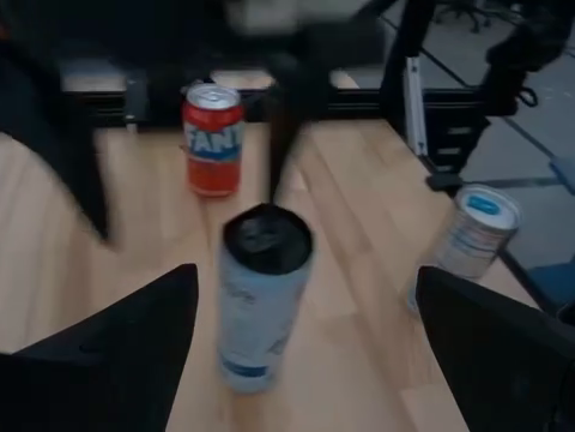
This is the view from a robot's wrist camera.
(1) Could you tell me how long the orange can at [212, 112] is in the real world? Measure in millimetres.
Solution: 124 mm.
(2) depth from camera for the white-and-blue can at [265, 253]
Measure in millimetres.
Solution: 210 mm.
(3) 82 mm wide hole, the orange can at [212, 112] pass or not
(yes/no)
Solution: Yes.
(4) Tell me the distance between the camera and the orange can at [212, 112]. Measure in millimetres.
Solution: 391 mm.
